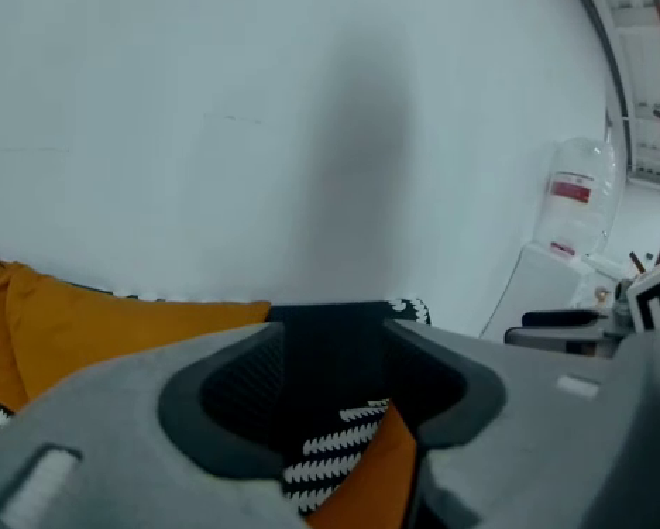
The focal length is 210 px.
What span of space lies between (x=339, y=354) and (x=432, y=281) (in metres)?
0.330

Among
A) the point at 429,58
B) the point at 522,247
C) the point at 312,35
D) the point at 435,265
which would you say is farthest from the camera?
the point at 522,247

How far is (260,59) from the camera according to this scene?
240 mm

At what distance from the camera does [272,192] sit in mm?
357

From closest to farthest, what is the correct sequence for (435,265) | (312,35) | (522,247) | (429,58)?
(312,35)
(429,58)
(435,265)
(522,247)

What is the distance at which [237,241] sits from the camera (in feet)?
1.255

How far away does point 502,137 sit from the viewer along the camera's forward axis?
1.433 ft

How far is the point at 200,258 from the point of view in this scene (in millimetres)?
377

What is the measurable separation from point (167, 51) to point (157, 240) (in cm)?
33.7

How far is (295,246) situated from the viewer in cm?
41.9

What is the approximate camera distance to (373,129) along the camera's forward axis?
34.7 cm

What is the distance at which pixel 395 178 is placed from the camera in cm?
40.8

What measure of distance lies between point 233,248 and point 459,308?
2.454 ft

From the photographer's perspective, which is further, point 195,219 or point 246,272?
point 246,272

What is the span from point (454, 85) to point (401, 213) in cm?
33.9

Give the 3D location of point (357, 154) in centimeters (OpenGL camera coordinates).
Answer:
(5.2, 20.7, -36.4)

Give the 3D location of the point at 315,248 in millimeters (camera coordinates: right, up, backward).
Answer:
(-30, 31, -434)

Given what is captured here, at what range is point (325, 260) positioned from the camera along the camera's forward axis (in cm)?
45.2

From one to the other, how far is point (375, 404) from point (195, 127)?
74.7 centimetres

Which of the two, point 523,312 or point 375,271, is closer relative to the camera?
point 375,271

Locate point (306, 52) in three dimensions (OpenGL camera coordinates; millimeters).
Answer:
(-43, 354, -250)

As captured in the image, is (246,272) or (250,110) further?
(246,272)

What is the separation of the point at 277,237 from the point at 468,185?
500mm
